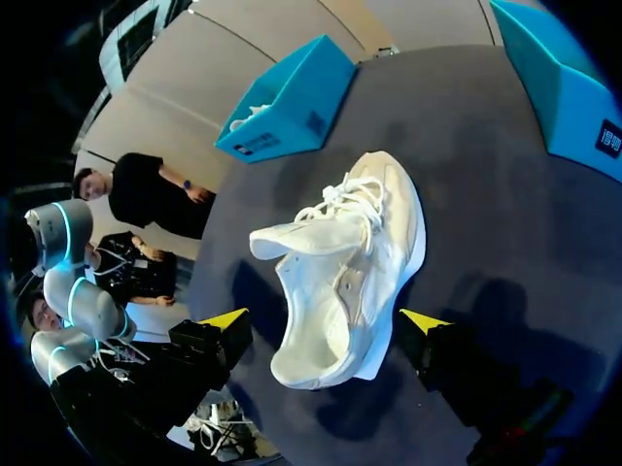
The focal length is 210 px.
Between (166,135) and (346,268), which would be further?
(166,135)

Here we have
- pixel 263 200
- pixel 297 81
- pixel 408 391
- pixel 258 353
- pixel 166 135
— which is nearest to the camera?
pixel 408 391

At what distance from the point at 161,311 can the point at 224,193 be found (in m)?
1.54

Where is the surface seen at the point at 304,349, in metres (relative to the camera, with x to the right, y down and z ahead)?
(-0.021, 0.116, 0.191)

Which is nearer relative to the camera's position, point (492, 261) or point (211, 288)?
point (492, 261)

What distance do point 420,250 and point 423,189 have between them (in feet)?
0.28

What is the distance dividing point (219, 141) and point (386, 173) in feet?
1.78

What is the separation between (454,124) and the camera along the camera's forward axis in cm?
22.3

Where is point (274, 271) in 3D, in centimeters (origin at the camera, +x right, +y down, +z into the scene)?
(-9.7, 6.3, 38.3)

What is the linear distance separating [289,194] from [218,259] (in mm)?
351

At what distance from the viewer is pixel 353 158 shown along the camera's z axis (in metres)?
0.33

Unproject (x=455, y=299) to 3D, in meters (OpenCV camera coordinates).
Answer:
(0.141, 0.066, 0.181)

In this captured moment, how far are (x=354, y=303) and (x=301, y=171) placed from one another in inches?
13.06

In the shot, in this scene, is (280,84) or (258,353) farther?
(280,84)

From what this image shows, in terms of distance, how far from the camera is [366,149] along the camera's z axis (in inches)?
12.53

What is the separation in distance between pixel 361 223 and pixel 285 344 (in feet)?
0.48

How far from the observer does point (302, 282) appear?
203 mm

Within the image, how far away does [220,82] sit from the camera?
3.835ft

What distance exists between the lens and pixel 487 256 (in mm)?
169

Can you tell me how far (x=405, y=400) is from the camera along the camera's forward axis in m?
0.17

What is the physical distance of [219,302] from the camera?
0.52 m

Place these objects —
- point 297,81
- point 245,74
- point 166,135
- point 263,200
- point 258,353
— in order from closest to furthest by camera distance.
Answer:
point 297,81
point 258,353
point 263,200
point 166,135
point 245,74

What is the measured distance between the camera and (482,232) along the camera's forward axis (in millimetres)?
178
